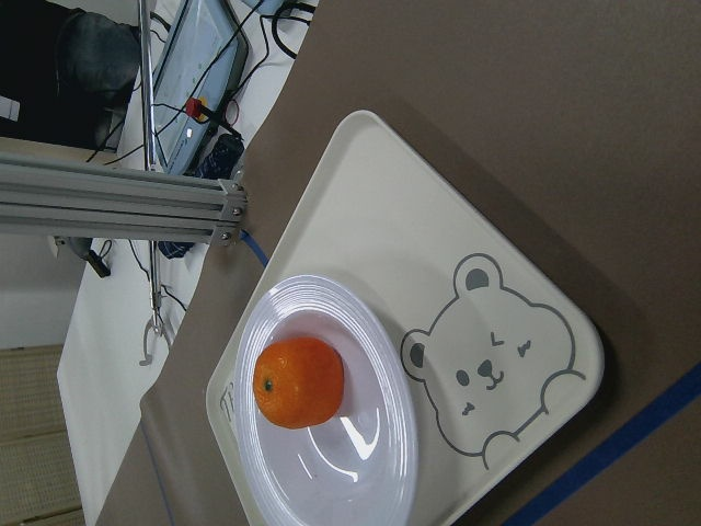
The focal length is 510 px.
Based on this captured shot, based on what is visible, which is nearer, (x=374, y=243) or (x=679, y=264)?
(x=679, y=264)

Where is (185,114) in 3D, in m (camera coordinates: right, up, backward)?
(-0.270, 0.239, -0.824)

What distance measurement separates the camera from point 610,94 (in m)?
0.26

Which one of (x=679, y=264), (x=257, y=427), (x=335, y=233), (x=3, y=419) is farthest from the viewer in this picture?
(x=3, y=419)

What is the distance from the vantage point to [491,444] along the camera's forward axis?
30.5 centimetres

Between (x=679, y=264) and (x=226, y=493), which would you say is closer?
(x=679, y=264)

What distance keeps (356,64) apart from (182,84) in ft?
1.78

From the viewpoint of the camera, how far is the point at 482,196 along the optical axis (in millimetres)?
316

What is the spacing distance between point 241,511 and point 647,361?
1.443 ft

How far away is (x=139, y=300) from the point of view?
1047 millimetres

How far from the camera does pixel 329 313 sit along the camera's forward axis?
0.38 meters

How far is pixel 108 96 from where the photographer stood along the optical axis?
1.22 metres

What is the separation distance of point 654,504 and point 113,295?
3.851ft

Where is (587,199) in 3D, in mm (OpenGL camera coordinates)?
(125, 32, -268)

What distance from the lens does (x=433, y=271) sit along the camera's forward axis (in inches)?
13.49

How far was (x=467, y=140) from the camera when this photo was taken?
1.067 ft

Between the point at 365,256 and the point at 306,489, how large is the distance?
21.5 centimetres

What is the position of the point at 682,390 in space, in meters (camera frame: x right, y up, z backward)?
(0.154, -0.060, -0.234)

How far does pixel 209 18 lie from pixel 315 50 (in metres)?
0.42

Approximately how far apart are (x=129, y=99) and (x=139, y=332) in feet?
1.87

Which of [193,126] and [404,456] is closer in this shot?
[404,456]

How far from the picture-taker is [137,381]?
1.05m

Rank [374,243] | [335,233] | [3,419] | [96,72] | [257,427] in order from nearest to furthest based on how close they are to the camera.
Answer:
[374,243] → [335,233] → [257,427] → [96,72] → [3,419]
